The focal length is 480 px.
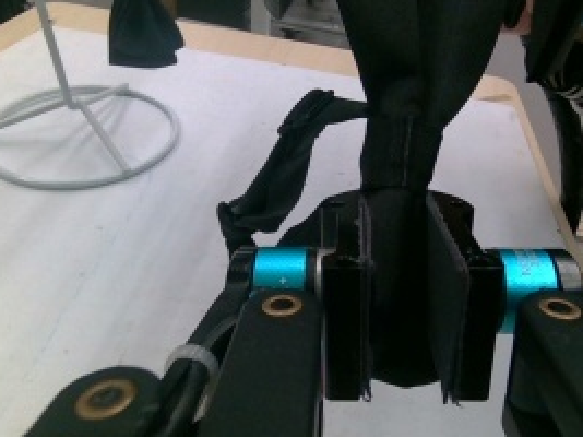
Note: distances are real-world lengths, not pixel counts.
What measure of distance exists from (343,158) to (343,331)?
317 millimetres

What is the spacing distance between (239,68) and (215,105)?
0.251 ft

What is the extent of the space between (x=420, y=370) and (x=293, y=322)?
3.6 cm

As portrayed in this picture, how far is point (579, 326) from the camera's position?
58mm

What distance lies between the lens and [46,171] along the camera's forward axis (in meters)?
0.347

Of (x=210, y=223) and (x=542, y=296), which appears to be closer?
(x=542, y=296)

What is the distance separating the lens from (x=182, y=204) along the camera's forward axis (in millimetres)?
334

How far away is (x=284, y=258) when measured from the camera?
0.084 metres

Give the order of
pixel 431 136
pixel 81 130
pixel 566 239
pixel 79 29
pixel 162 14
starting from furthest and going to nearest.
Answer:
1. pixel 79 29
2. pixel 81 130
3. pixel 566 239
4. pixel 162 14
5. pixel 431 136

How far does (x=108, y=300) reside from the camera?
10.74 inches

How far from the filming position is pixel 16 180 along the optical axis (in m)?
0.336

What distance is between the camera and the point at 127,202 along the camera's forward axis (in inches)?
13.07

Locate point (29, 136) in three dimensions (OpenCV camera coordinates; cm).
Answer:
(-19.4, -6.2, 37.7)

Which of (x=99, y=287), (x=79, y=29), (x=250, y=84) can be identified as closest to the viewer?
(x=99, y=287)

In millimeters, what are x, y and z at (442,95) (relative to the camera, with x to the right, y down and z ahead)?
(29, -24, 89)

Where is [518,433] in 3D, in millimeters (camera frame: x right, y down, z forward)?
(33, 31, 66)

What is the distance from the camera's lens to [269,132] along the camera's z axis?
40.6 cm

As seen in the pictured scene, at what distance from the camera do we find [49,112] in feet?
1.315

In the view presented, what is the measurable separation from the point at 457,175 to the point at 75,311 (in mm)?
289

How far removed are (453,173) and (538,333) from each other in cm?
34.4

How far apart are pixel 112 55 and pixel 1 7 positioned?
3.864 ft

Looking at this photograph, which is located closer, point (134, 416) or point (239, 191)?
point (134, 416)

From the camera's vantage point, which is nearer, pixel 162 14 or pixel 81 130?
pixel 162 14
